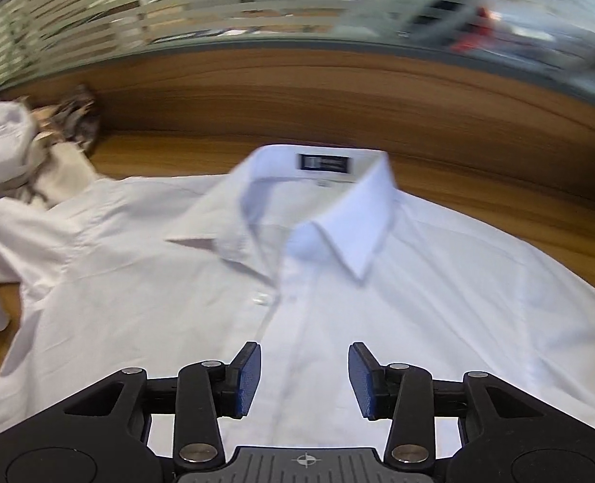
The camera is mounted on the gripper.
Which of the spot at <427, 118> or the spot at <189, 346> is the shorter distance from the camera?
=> the spot at <189, 346>
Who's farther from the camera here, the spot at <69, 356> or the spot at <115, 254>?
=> the spot at <115, 254>
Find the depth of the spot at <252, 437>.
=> 22.5 centimetres
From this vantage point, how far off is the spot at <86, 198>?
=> 37.7 centimetres
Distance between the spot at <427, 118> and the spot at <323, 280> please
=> 22.8 centimetres
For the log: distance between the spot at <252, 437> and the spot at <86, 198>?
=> 32.7 centimetres
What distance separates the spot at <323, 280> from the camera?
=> 30.8 centimetres
